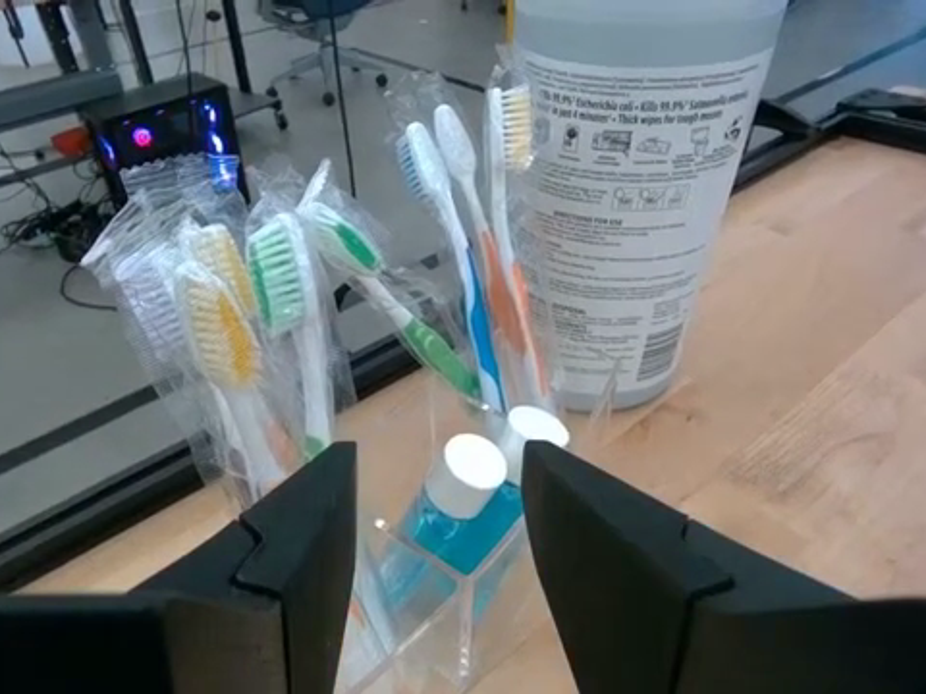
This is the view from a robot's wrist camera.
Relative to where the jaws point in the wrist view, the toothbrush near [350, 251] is 0.7 inches up.
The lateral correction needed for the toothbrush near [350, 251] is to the left.
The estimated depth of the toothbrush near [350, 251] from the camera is 7.9 inches.
